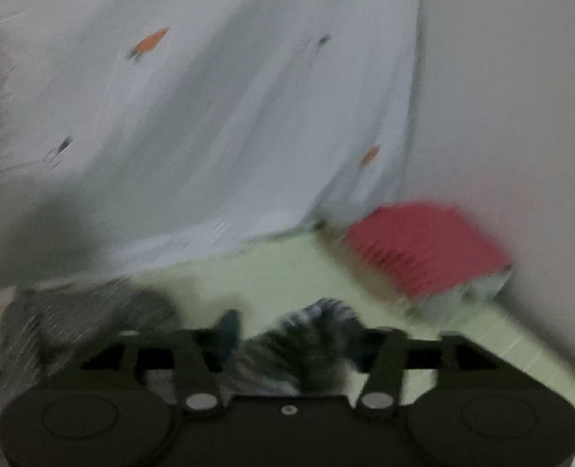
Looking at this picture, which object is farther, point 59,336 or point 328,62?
point 328,62

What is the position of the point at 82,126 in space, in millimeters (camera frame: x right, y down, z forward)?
(-299, -158, 348)

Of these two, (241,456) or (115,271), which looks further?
(115,271)

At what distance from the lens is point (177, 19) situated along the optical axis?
1.143 feet

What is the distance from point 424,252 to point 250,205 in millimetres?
323

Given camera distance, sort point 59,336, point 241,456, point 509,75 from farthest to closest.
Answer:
point 509,75 > point 59,336 > point 241,456

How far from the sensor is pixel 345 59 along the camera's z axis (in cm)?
51.4

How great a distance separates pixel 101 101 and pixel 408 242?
50.3 cm

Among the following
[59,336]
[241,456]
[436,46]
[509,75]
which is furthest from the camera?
[436,46]

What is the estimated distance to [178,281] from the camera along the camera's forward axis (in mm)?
483

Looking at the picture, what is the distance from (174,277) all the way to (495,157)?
0.643 metres

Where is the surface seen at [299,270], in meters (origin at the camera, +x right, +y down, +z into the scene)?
(0.022, 0.066, 0.534)

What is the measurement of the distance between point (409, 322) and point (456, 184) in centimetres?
34.1

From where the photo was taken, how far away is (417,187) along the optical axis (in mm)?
675

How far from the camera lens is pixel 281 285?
49.2cm

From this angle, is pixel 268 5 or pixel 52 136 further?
pixel 268 5

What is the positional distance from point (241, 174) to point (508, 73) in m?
0.559

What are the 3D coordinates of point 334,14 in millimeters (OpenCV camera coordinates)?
(88, -421, 463)

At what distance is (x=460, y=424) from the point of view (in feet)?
0.139

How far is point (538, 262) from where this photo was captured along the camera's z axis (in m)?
0.420

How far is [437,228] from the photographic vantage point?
45.7cm

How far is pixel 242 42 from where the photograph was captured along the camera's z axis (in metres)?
0.417

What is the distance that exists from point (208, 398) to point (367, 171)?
2.096 feet
